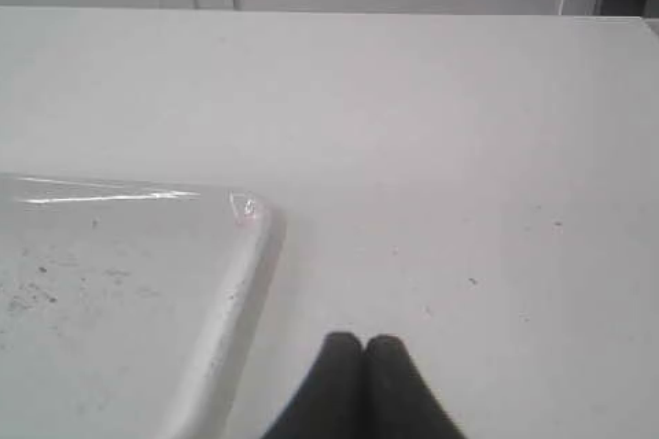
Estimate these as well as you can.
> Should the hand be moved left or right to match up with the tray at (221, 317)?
Going by the photo, left.
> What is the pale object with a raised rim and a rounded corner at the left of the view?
It appears to be a shallow tray.
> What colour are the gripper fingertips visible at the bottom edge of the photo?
Black or dark grey
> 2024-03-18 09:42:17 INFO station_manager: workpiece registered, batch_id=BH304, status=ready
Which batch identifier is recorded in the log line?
BH304
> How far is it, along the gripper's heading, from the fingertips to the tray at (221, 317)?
Estimated 20.4 cm.
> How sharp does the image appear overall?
The image is somewhat soft and lacks fine detail.
